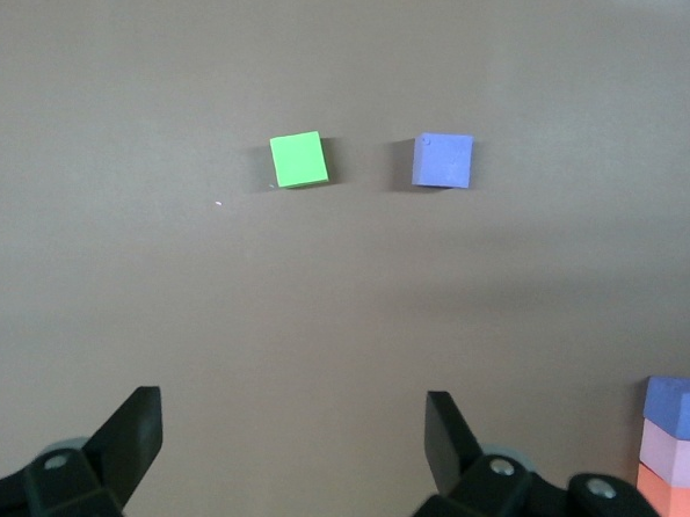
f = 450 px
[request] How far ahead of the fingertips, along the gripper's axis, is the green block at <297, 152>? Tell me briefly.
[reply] Looks like 38.7 cm.
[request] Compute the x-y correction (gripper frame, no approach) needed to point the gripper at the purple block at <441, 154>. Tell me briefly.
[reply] Move 15.2 cm to the right and 13.6 cm up.
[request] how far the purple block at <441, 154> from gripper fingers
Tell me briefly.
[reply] Distance is 43.7 cm.
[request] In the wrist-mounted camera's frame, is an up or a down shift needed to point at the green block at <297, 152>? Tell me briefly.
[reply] Go up to aim at the green block at <297, 152>.
